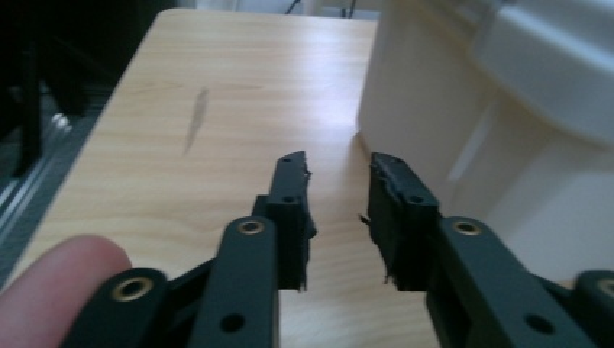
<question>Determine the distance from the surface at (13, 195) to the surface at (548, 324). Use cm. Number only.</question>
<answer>139.1</answer>
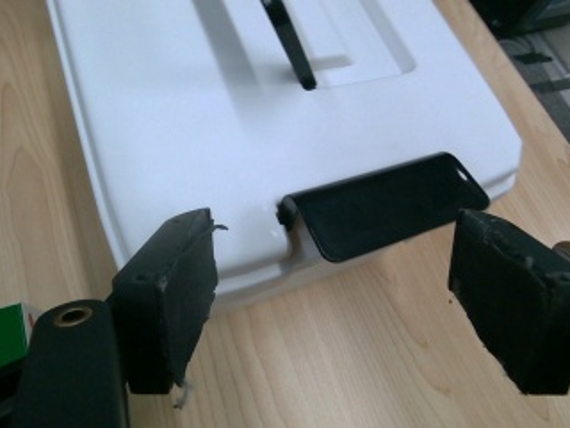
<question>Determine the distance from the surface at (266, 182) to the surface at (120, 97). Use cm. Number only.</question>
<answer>6.3</answer>
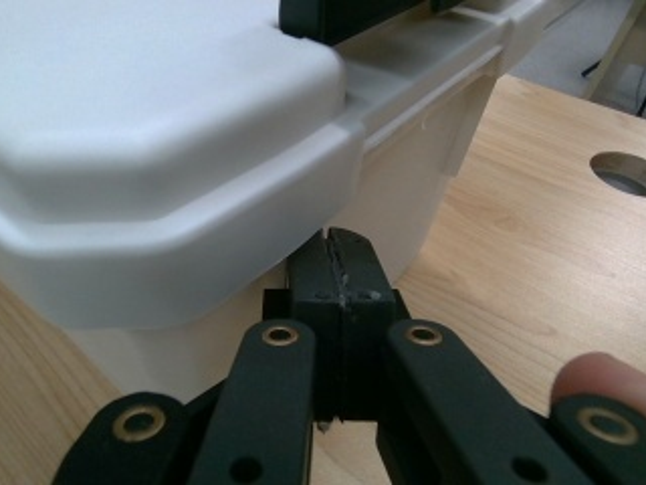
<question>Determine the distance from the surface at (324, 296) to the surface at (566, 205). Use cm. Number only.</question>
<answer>25.4</answer>
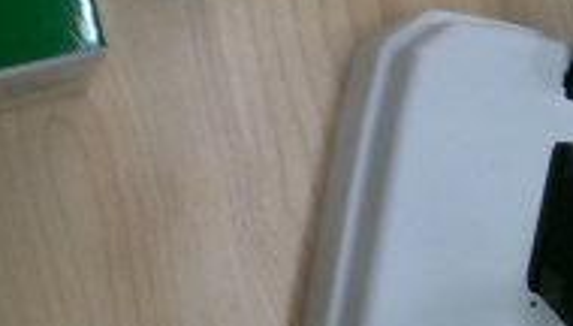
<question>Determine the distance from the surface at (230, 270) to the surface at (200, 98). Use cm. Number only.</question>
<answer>5.4</answer>
